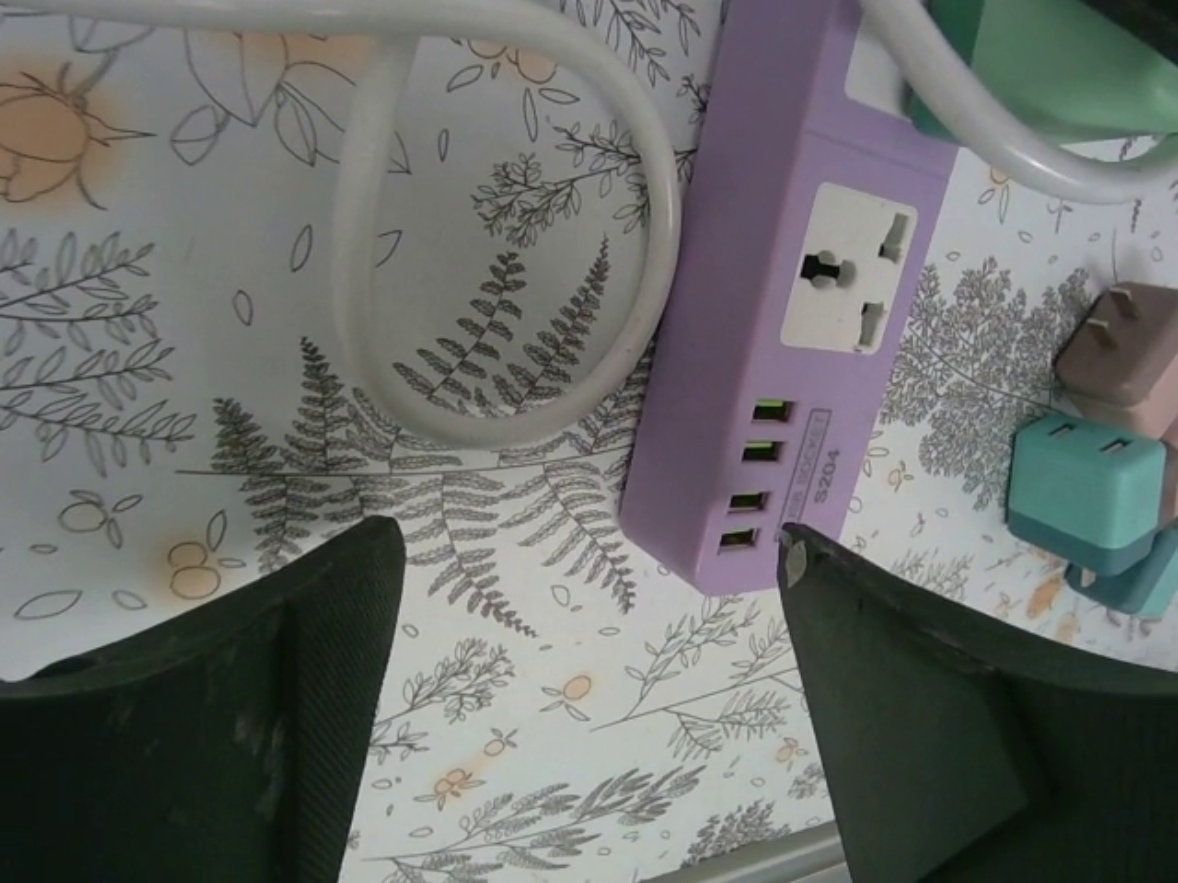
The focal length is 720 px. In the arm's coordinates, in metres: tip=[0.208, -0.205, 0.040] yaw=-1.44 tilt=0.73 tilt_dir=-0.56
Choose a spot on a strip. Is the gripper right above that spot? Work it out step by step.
Strip: pixel (783, 350)
Going straight down, the gripper lands at: (526, 484)
Error right in the picture ~ 0.042 m
Error up in the picture ~ 0.036 m
Picture right, in the arm's axes = (cos(yaw), sin(yaw)) = (cos(-1.44), sin(-1.44)) = (0.130, -0.991)
Picture up, in the arm's axes = (-sin(yaw), cos(yaw)) = (0.991, 0.130)
Move = error right * picture right + error up * picture up = 0.042 * (0.130, -0.991) + 0.036 * (0.991, 0.130) = (0.041, -0.037) m
Target = tip + move = (0.208, -0.205) + (0.041, -0.037) = (0.249, -0.242) m
Distance to move = sqrt(0.041**2 + (-0.037)**2) = 0.055 m
Lined up (within 0.02 m)? 0.055 >= 0.02, so no
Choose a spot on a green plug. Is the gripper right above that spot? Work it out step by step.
Green plug: pixel (1059, 56)
Going straight down, the gripper lands at: (526, 484)
Error right in the picture ~ 0.067 m
Error up in the picture ~ 0.088 m
Picture right, in the arm's axes = (cos(yaw), sin(yaw)) = (cos(-1.44), sin(-1.44)) = (0.130, -0.991)
Picture up, in the arm's axes = (-sin(yaw), cos(yaw)) = (0.991, 0.130)
Move = error right * picture right + error up * picture up = 0.067 * (0.130, -0.991) + 0.088 * (0.991, 0.130) = (0.096, -0.055) m
Target = tip + move = (0.208, -0.205) + (0.096, -0.055) = (0.304, -0.260) m
Distance to move = sqrt(0.096**2 + (-0.055)**2) = 0.111 m
Lined up (within 0.02 m)? 0.111 >= 0.02, so no
